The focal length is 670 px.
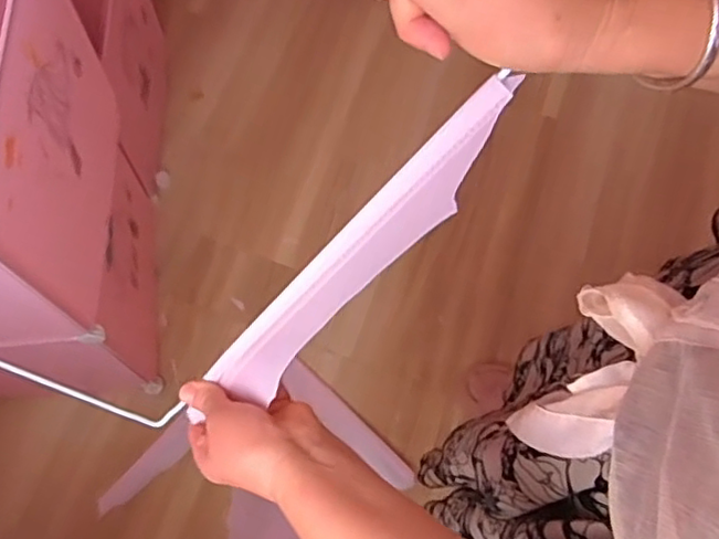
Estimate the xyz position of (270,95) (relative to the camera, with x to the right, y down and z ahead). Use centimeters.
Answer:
(-20.7, -40.1, 154.3)

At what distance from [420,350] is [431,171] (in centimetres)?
91.9

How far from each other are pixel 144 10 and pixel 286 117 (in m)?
0.385

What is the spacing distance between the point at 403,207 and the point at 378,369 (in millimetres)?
886

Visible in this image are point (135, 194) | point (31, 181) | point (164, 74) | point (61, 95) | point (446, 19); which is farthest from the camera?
point (164, 74)

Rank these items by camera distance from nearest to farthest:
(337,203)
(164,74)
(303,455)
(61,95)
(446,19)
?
(446,19) < (303,455) < (61,95) < (164,74) < (337,203)

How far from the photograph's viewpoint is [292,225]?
1.479m

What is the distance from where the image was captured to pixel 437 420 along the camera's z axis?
4.100 feet

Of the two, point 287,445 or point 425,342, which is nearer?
point 287,445

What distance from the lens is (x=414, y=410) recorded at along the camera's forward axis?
1230mm

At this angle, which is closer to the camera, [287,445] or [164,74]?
[287,445]

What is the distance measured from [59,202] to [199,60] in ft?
2.595

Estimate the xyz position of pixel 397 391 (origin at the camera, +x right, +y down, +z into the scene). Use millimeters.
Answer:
(67, 221, 1223)

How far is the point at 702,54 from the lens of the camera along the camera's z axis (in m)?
0.293

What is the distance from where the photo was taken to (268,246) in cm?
146.3

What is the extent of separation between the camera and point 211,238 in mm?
1396

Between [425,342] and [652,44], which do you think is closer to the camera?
[652,44]

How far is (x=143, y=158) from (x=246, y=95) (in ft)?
1.133

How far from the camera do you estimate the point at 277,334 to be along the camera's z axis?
396 mm

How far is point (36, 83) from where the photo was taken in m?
0.687

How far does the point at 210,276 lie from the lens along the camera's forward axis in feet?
4.493

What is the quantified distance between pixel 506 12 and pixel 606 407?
8.33 inches

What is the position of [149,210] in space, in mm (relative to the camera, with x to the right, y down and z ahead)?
(-394, -111, 1247)
